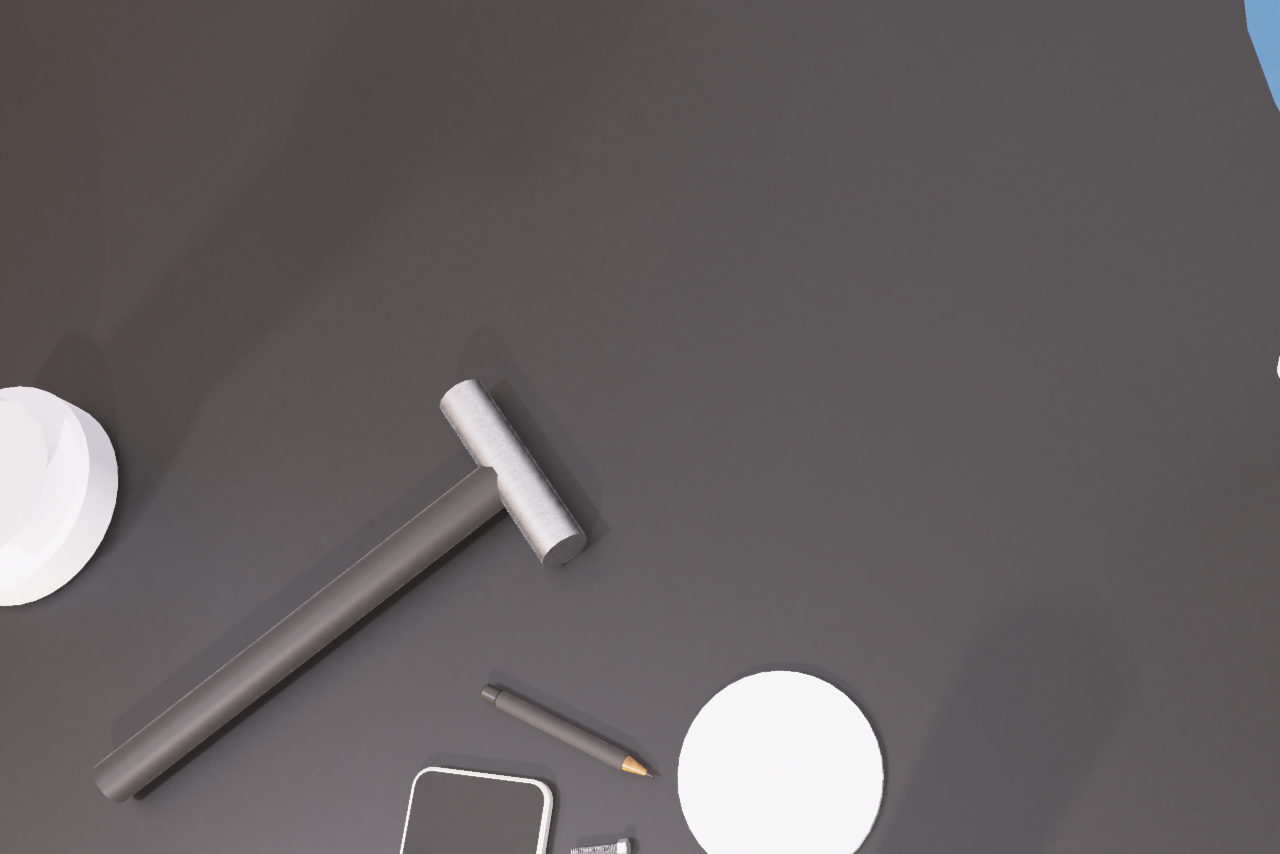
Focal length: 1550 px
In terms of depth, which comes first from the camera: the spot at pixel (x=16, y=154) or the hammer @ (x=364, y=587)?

the hammer @ (x=364, y=587)

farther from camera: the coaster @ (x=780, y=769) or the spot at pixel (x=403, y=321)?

the spot at pixel (x=403, y=321)

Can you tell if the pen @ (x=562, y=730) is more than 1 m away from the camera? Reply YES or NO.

NO

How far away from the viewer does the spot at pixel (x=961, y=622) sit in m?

0.735 m

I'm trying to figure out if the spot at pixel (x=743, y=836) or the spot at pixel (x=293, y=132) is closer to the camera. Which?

the spot at pixel (x=743, y=836)

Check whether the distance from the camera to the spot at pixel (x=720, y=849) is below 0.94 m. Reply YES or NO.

YES

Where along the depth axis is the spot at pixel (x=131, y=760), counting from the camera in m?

0.821 m

